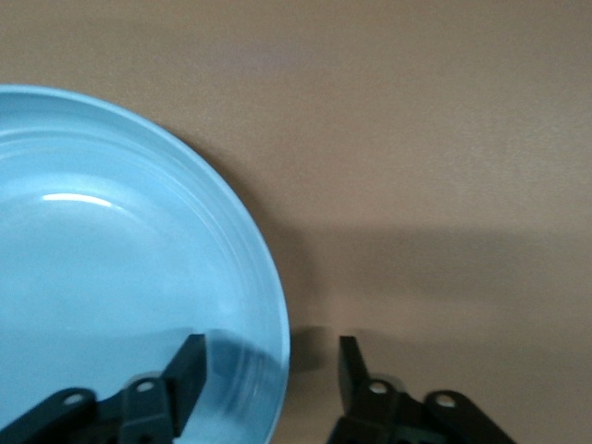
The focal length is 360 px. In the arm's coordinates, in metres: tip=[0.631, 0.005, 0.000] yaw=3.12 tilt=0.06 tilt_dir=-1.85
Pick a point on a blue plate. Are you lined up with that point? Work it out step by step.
Blue plate: at (112, 268)
Going straight down, the gripper lands at: (274, 353)
Gap right in the image ≈ -0.070 m
Gap up in the image ≈ 0.042 m
Image right, in the arm's axes = (cos(yaw), sin(yaw)) = (cos(3.12), sin(3.12)) = (-1.000, 0.022)
Image up, in the arm's axes = (-sin(yaw), cos(yaw)) = (-0.022, -1.000)
Move = gap right × image right + gap up × image up = -0.070 × (-1.000, 0.022) + 0.042 × (-0.022, -1.000) = (0.069, -0.044) m
Target = tip + move = (0.631, 0.005) + (0.069, -0.044) = (0.700, -0.039) m
Length of the move = √(0.069² + (-0.044)²) = 0.082 m
Lined up (within 0.02 m)? 0.082 ≥ 0.02, so no
